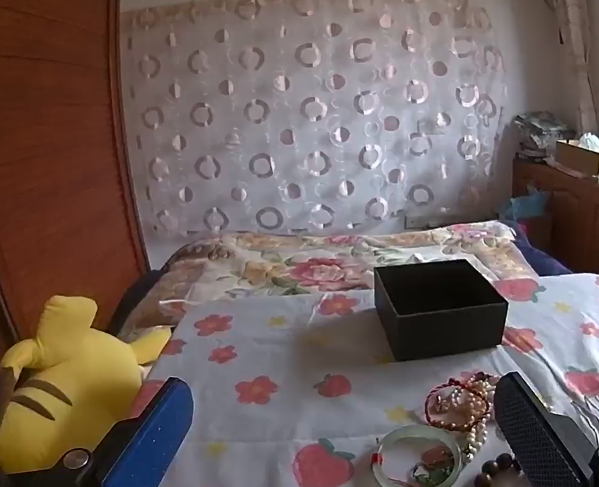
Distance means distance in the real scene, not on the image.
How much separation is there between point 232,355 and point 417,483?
10.05 inches

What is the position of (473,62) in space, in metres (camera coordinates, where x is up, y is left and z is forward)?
(1.132, -1.020, 1.917)

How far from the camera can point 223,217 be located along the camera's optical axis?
7.448 feet

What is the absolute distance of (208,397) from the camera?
13.77 inches

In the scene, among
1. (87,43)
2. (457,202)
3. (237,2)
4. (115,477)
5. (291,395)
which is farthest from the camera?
(457,202)

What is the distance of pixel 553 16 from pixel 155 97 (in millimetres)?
2656

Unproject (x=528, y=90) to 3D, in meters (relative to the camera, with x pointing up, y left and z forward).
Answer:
(1.039, -1.449, 1.963)

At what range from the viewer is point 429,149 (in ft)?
6.935

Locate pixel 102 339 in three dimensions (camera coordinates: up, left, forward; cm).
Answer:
(-17.7, 38.9, 64.2)

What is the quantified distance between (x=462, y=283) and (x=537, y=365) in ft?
0.526

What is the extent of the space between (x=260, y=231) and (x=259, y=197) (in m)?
0.213

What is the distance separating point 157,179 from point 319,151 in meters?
1.010

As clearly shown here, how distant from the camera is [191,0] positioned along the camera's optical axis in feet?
6.096

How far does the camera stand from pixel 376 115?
2070 millimetres

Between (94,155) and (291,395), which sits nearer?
(291,395)

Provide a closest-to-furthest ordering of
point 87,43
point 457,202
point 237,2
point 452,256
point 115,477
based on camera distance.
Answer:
1. point 115,477
2. point 87,43
3. point 452,256
4. point 237,2
5. point 457,202

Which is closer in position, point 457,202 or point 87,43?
point 87,43

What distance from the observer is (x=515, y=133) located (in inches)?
80.94

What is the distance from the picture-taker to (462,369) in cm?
34.2

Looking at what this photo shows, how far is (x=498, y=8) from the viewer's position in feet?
5.898

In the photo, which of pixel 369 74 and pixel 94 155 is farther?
pixel 369 74

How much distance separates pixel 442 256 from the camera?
1.291 m

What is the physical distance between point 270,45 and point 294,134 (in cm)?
55.9
